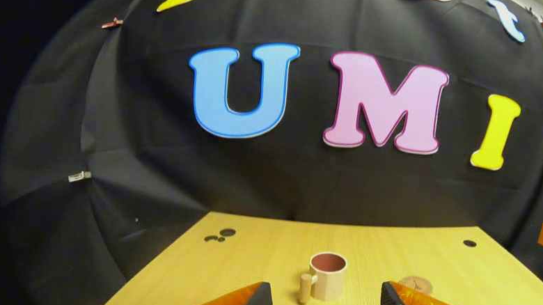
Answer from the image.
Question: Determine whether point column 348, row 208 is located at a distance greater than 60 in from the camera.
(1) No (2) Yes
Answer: 1

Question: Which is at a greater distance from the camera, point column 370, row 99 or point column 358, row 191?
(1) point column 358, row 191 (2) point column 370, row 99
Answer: 1

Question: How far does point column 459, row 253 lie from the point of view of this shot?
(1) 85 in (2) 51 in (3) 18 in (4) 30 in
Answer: 3

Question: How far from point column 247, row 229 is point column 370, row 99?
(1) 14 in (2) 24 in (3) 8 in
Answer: 2

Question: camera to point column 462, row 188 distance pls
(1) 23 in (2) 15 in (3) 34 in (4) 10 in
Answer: 1

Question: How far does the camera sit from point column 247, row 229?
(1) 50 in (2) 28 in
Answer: 2

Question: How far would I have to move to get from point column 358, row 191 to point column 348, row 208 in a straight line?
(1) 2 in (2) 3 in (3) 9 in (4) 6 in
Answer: 2

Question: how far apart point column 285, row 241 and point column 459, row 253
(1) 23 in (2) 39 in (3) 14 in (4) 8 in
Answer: 1

